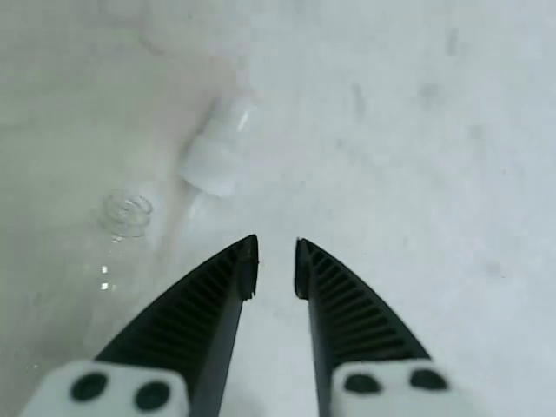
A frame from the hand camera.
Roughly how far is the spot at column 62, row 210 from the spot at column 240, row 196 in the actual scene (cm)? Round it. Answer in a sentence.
A string stretched from the spot at column 62, row 210 to the spot at column 240, row 196 would measure 8 cm.

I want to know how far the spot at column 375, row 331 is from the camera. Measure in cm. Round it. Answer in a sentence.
The distance between the lens and the spot at column 375, row 331 is 9 cm.

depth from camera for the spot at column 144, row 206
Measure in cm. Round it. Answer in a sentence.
The z-distance from the camera to the spot at column 144, row 206 is 18 cm.

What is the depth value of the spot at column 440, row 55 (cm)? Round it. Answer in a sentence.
The range from the camera to the spot at column 440, row 55 is 16 cm.

